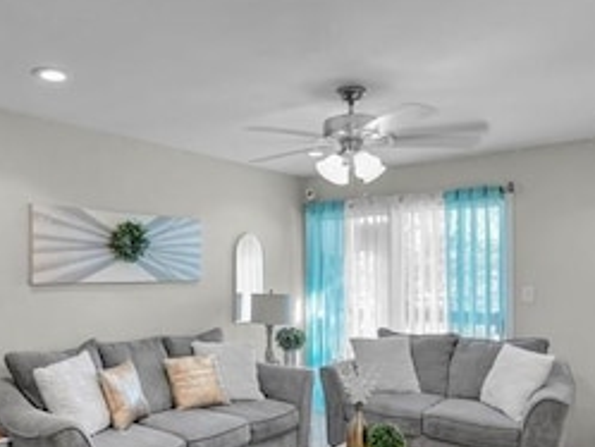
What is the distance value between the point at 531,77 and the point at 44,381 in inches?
121

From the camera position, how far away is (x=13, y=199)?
331 cm

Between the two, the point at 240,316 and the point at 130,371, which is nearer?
the point at 130,371

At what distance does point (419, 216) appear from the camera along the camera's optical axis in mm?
5318

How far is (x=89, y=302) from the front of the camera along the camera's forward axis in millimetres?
3732

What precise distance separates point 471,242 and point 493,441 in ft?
5.96

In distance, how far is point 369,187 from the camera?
18.5 ft

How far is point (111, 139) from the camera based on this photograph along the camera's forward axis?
13.1ft

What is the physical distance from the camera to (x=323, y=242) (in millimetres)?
5825

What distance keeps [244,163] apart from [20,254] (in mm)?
2378

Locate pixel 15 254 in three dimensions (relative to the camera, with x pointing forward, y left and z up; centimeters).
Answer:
(329, 178, -20)

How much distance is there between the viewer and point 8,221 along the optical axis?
10.7ft

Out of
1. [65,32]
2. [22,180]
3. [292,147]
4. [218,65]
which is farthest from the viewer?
[292,147]

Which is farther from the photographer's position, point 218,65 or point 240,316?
point 240,316

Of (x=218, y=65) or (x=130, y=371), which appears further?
(x=130, y=371)

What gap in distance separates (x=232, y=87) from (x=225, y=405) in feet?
6.87

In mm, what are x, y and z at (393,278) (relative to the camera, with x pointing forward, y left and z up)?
(5364, -805, -530)

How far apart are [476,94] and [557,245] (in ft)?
6.24

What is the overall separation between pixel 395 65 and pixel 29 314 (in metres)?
2.57

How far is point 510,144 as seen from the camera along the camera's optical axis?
4.76 metres

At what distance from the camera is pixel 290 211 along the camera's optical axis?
19.3 ft

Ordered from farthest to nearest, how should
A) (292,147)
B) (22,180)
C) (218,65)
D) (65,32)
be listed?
(292,147) → (22,180) → (218,65) → (65,32)

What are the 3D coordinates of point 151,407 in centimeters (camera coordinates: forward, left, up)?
(355, 99, -123)
